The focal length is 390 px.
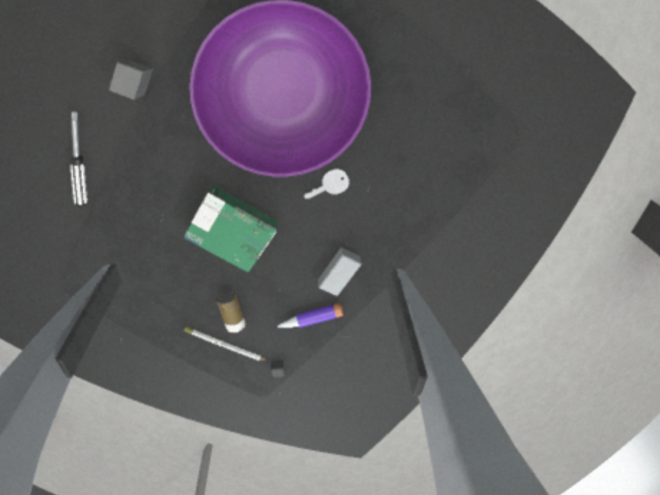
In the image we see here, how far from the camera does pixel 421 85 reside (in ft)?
1.220

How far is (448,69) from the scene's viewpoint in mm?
364

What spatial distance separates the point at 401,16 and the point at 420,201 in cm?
20.6

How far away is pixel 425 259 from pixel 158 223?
0.333 meters

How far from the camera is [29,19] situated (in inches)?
11.37

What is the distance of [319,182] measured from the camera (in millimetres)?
420

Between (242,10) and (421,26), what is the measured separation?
18.0cm

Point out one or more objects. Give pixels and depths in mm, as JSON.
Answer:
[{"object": "bowl", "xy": [279, 87], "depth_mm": 361}, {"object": "marker", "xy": [315, 316], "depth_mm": 498}, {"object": "key", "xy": [331, 183], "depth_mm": 419}, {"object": "cube", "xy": [130, 79], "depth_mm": 318}, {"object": "box", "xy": [231, 229], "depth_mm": 413}, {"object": "battery", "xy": [231, 312], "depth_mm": 474}]

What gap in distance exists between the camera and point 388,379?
0.602 m

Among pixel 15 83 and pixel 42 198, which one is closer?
pixel 15 83

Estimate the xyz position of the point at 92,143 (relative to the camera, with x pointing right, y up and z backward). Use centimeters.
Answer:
(-27.2, 11.6, -37.6)

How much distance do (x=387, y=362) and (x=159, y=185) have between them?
1.353ft

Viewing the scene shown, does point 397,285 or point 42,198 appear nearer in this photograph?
point 397,285

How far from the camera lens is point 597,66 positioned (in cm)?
36.6

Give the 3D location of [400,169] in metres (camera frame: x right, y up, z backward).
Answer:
(0.078, 0.085, -0.419)

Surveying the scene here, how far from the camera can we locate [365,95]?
1.100 feet

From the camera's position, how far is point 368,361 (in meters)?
0.574
